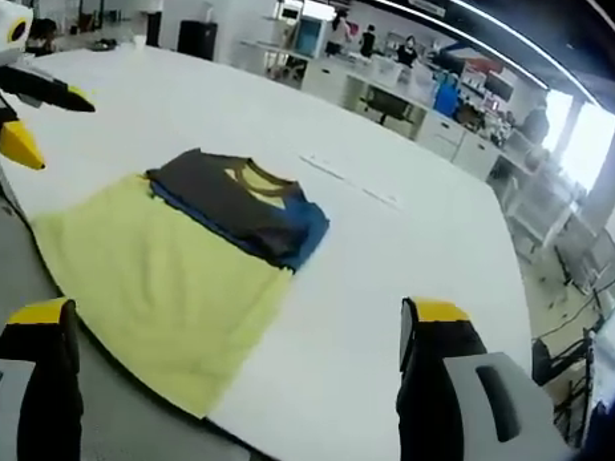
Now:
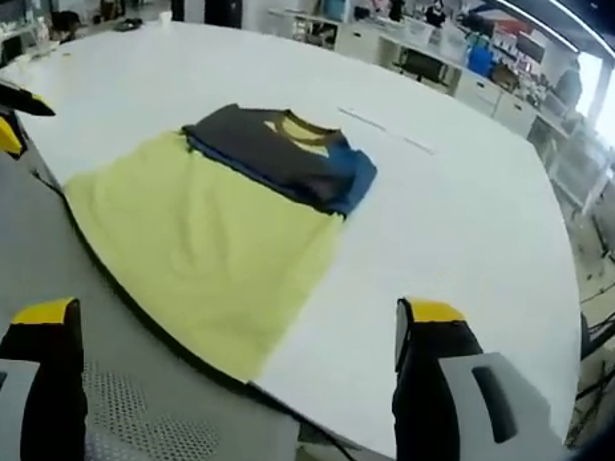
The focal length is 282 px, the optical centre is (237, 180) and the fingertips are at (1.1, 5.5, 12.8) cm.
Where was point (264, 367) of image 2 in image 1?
[218, 405]
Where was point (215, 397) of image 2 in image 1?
[171, 430]
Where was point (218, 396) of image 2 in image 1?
[173, 429]
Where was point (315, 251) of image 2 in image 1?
[265, 303]
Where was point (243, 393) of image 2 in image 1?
[198, 428]
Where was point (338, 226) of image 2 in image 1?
[287, 280]
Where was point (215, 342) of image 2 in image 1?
[172, 380]
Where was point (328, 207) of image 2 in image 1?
[279, 262]
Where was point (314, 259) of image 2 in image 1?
[264, 310]
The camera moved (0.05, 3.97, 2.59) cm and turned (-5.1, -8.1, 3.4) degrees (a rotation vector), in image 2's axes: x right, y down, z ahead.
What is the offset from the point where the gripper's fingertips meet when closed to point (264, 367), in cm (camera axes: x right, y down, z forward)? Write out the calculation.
Same point in image 1: (218, 405)
Lens distortion: too large to triangulate
Estimated depth ~ 21.6 cm
Right of the camera ~ 2.4 cm
Down from the camera ~ 17.1 cm
Offset = (right, down, depth) - fingertips = (2.4, 17.1, 21.6) - (1.1, 5.5, 12.8) = (1.3, 11.6, 8.8) cm
Would the fingertips close on that exact spot? no
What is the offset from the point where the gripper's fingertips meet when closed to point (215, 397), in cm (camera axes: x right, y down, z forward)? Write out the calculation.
Same point in image 1: (171, 430)
Lens distortion: too large to triangulate
Estimated depth ~ 19.4 cm
Right of the camera ~ -1.9 cm
Down from the camera ~ 19.2 cm
Offset = (right, down, depth) - fingertips = (-1.9, 19.2, 19.4) - (1.1, 5.5, 12.8) = (-3.0, 13.7, 6.6) cm
Would the fingertips close on that exact spot? no
